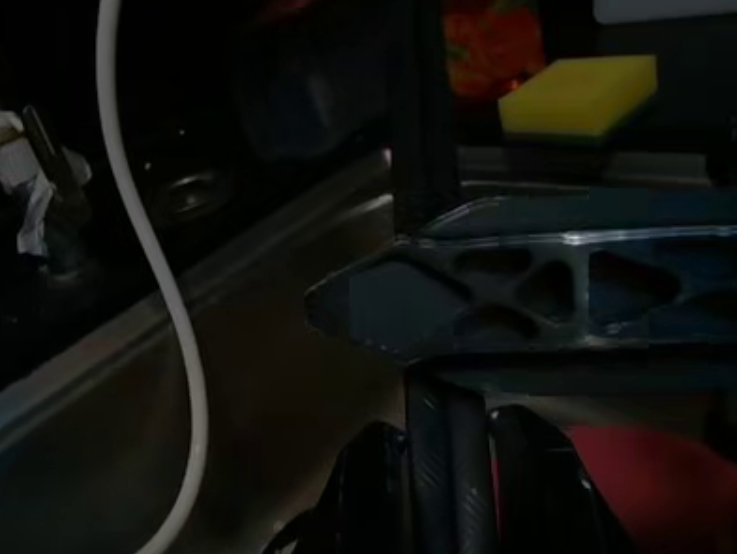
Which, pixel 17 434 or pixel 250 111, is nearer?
pixel 17 434

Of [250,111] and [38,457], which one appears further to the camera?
[250,111]

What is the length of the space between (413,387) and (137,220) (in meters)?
0.403

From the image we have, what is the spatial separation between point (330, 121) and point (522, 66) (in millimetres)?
152

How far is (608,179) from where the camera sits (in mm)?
506

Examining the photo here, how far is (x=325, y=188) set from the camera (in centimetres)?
58.5

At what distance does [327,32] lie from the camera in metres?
0.583

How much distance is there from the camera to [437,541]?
8.5cm

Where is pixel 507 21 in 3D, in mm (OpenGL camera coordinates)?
(103, 189, -581)

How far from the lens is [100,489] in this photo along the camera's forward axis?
1.511ft

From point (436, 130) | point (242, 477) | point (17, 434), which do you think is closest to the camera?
point (436, 130)

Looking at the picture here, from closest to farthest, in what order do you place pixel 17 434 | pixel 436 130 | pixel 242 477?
pixel 436 130 < pixel 17 434 < pixel 242 477

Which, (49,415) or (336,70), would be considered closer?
(49,415)

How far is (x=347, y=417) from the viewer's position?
0.592 m

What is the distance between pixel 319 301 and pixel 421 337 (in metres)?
0.014

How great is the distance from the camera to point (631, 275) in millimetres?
93

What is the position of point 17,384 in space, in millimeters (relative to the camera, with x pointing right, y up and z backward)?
(-207, -63, -440)

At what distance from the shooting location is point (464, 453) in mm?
92

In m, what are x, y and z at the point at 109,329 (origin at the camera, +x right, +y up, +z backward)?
(-0.163, -0.033, -0.474)

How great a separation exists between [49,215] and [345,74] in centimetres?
26.3

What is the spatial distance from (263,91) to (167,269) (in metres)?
0.179

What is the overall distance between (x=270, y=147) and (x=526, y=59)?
0.208 metres

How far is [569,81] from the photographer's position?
50.5cm
